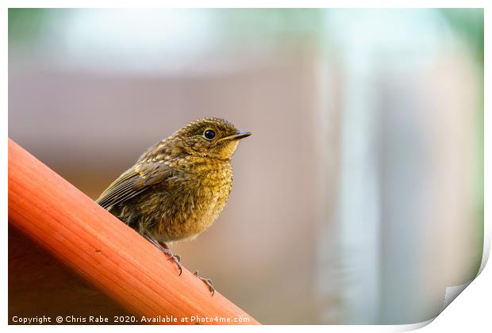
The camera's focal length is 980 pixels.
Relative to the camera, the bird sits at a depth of 0.502m.
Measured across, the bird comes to 0.050m.
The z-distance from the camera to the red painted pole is 0.395m.
